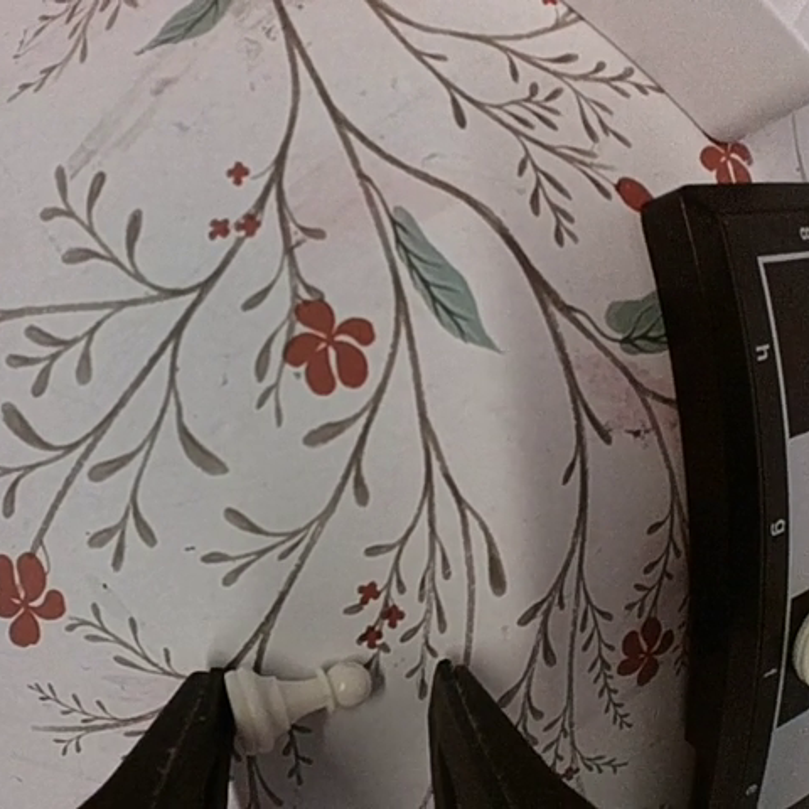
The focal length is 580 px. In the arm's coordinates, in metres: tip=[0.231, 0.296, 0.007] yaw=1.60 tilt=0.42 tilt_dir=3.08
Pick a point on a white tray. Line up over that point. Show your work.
White tray: at (740, 63)
Spot straight below the gripper: (328, 694)
Offset right in the image ≈ 0.076 m
Offset up in the image ≈ 0.111 m
Image right, in the arm's axes = (cos(yaw), sin(yaw)) = (cos(1.60), sin(1.60)) = (-0.029, 1.000)
Image up, in the arm's axes = (-sin(yaw), cos(yaw)) = (-1.000, -0.029)
Move = offset right · image right + offset up · image up = 0.076 · (-0.029, 1.000) + 0.111 · (-1.000, -0.029) = (-0.113, 0.073) m
Goal = tip + move = (0.231, 0.296) + (-0.113, 0.073) = (0.118, 0.369) m
Distance to move = √((-0.113)² + 0.073²) = 0.135 m
Lined up before moving (within 0.02 m)? 0.135 ≥ 0.02, so no
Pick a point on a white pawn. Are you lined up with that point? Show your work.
White pawn: at (268, 703)
Spot straight below the gripper: (328, 694)
Offset right in the image ≈ -0.011 m
Offset up in the image ≈ -0.001 m
Image right, in the arm's axes = (cos(yaw), sin(yaw)) = (cos(1.60), sin(1.60)) = (-0.029, 1.000)
Image up, in the arm's axes = (-sin(yaw), cos(yaw)) = (-1.000, -0.029)
Move = offset right · image right + offset up · image up = -0.011 · (-0.029, 1.000) + (-0.001) · (-1.000, -0.029) = (0.001, -0.011) m
Goal = tip + move = (0.231, 0.296) + (0.001, -0.011) = (0.232, 0.285) m
Distance to move = √(0.001² + (-0.011)²) = 0.011 m
Lined up (within 0.02 m)? 0.011 < 0.02, so yes
